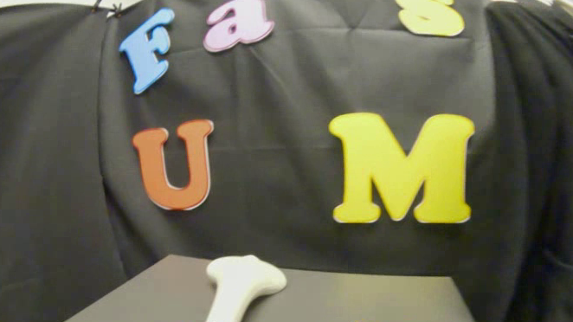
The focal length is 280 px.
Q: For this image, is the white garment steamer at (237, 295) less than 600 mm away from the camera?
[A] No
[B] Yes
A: [B] Yes
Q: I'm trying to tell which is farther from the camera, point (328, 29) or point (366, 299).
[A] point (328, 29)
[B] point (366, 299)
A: [A] point (328, 29)
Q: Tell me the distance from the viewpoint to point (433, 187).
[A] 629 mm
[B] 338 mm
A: [A] 629 mm
